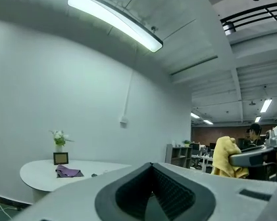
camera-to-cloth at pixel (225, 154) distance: 0.16m
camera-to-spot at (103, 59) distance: 1.31m
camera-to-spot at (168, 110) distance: 1.95m
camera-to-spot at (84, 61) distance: 1.16m
